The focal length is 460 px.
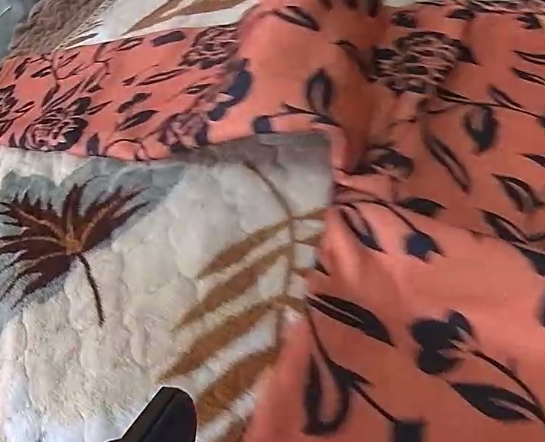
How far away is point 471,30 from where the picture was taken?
25.8 centimetres

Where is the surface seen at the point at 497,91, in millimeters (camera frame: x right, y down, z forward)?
(120, -75, 222)

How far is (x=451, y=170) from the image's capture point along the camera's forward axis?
192mm

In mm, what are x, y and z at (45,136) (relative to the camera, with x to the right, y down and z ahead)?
(-160, -59, 286)

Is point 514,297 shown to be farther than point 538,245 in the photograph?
No

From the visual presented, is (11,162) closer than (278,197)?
No

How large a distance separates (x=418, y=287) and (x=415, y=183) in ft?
0.164

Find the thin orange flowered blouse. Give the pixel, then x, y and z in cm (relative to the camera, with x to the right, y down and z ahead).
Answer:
(537, 270), at (8.7, 1.6, 13.2)

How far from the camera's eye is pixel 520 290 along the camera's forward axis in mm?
135

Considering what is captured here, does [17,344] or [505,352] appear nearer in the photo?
[505,352]

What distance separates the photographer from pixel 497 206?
0.178 meters

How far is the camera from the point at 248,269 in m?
0.189

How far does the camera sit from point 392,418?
131 mm

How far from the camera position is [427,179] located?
0.613 feet

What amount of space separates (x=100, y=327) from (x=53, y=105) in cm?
21.6

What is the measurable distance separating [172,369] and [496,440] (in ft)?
0.392

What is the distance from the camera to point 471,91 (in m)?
0.223

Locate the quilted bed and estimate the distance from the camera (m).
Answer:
(39, 315), 0.200 m

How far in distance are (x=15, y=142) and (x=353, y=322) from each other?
28.4cm
